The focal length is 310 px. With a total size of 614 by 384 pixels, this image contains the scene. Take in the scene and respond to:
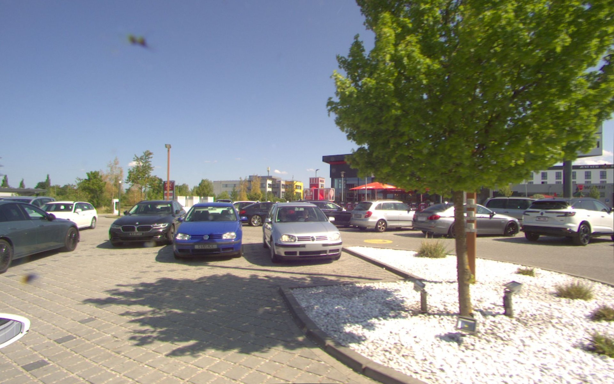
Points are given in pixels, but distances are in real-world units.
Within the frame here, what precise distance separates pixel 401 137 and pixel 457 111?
534 mm

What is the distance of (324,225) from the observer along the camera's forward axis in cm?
773

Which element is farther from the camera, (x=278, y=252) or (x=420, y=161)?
(x=278, y=252)

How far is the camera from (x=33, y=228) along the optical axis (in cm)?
753

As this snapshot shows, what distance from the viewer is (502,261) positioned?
7505 millimetres

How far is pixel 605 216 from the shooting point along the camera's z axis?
1133 cm

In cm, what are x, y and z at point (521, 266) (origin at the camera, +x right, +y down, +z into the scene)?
(471, 145, 691)

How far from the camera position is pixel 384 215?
15.0 metres

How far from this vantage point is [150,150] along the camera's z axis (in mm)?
31086

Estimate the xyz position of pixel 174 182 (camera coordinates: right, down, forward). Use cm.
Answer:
(-1865, -209, 4409)

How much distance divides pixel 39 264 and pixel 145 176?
83.9ft

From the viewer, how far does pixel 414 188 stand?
3.44 m

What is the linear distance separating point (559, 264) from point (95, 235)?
16164 mm

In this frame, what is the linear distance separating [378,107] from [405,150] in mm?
815

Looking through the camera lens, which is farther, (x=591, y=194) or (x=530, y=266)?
(x=591, y=194)

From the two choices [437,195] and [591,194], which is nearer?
[437,195]

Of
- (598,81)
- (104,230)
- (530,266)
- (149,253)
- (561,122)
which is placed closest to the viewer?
(561,122)

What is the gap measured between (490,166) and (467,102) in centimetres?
117

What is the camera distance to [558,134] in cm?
267

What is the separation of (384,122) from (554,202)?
11.6 m

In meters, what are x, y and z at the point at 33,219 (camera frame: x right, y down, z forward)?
(-6.77, 0.51, 7.77)

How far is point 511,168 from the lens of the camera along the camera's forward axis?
10.1 ft

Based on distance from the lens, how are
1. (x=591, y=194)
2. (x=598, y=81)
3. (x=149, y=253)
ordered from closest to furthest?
(x=598, y=81)
(x=149, y=253)
(x=591, y=194)
